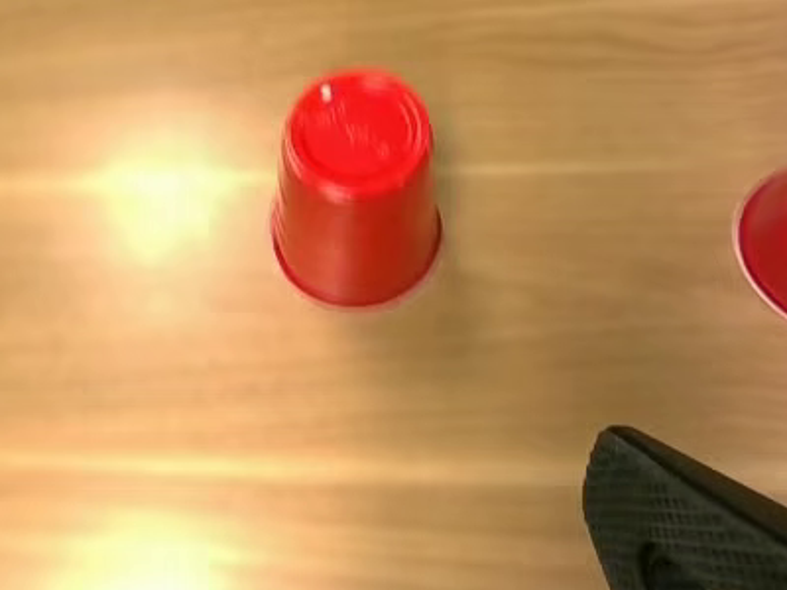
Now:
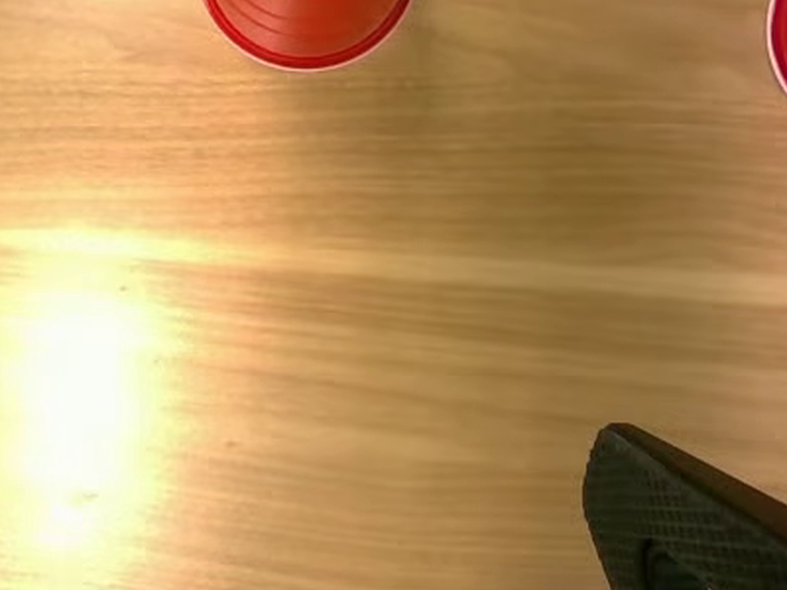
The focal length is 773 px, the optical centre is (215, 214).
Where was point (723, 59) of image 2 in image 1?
[706, 281]
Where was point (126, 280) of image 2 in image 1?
[223, 497]
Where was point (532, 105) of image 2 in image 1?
[553, 328]
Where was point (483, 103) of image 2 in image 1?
[511, 329]
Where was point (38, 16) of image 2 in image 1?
[146, 282]
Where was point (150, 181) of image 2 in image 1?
[240, 410]
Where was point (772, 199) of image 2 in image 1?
[782, 396]
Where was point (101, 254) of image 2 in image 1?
[200, 475]
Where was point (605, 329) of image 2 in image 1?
hidden
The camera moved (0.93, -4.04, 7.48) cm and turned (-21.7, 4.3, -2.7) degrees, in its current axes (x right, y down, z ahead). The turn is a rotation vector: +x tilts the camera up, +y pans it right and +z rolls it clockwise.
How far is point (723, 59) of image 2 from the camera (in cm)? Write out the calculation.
In image 1: (706, 281)
Lens distortion: small
Without the rotation = (706, 281) rotated by (21.7, -4.3, 2.7) degrees = (646, 7)
Shift in x = 646 - 723 = -77 px
Pixels from centre = 646 - 215 = 431 px
Depth = (focal length × move right - pixels from centre × move ahead) / shift = (773 × 0.93 - 431 × 7.48) / (-77) = (718.89 - 3223.88) / (-77) = -2504.99 / (-77) = 32.5 cm
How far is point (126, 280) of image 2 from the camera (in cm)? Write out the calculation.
In image 1: (223, 497)
Lens distortion: small
Without the rotation = (223, 497) rotated by (21.7, -4.3, 2.7) degrees = (160, 192)
Shift in y = 192 - 280 = -88 px
Pixels from centre = 192 - 214 = -22 px
Depth = (focal length × move down - pixels from centre × move ahead) / shift = (773 × (-4.04) - (-22) × 7.48) / (-88) = (-3122.92 - (-164.56)) / (-88) = -2958.36 / (-88) = 33.6 cm
